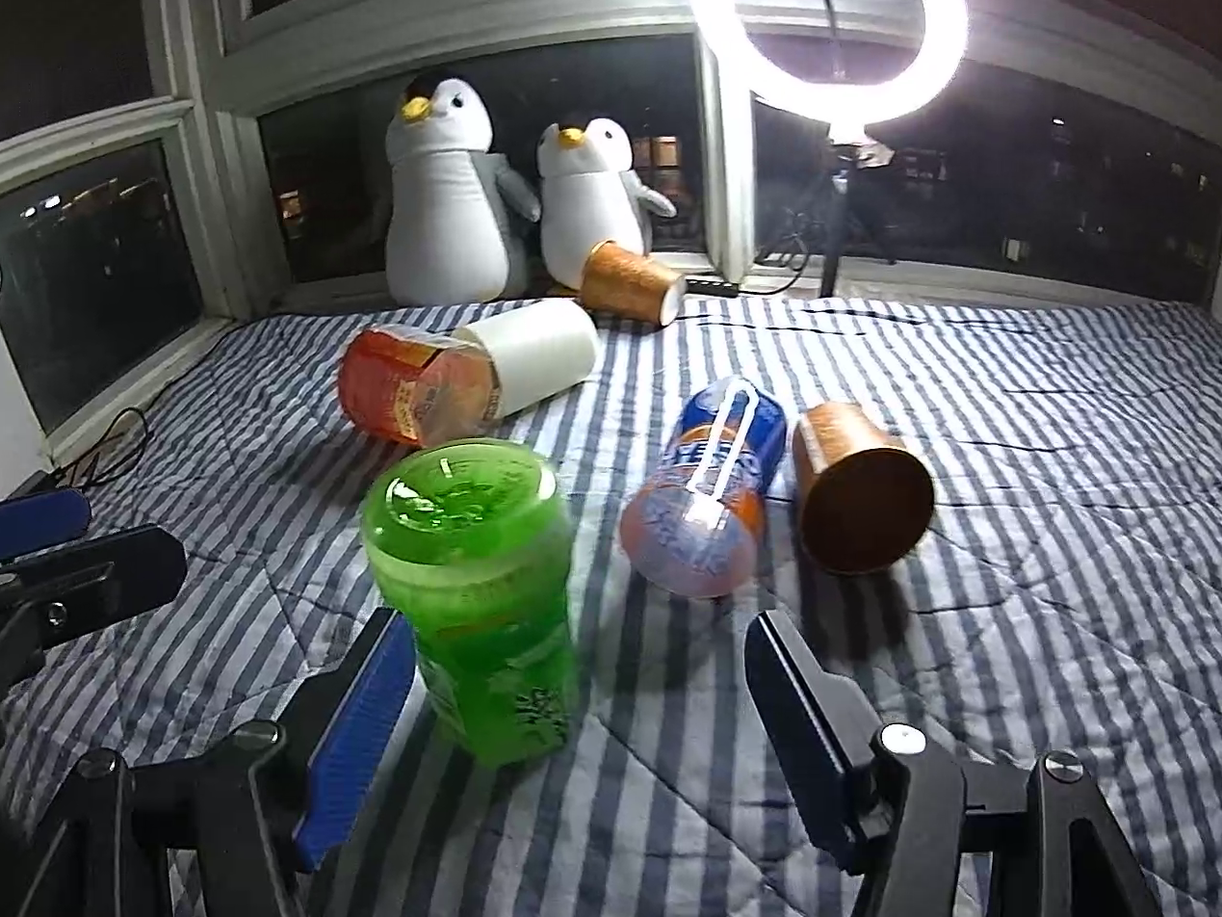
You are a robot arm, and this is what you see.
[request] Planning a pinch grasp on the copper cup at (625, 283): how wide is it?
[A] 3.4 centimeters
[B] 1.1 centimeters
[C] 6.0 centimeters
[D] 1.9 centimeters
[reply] C
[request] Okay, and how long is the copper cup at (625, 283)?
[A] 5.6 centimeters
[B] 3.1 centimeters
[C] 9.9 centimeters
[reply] C
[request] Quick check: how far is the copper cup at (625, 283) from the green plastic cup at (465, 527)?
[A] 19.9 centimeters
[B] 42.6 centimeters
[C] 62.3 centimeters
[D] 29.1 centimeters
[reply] B
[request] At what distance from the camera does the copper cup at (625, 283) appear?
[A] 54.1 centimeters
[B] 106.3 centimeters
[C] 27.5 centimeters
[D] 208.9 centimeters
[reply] A
